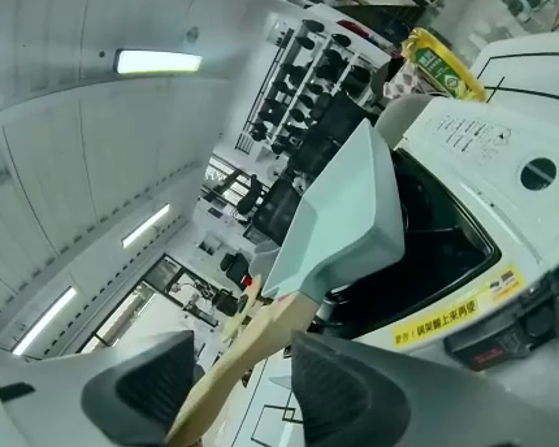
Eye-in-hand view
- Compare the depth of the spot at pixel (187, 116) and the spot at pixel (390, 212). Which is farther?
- The spot at pixel (187, 116).
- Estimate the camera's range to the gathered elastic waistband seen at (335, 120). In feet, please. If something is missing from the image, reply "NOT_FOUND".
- NOT_FOUND
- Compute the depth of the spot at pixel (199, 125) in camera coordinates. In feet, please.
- 10.8 ft.
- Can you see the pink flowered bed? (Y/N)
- N.
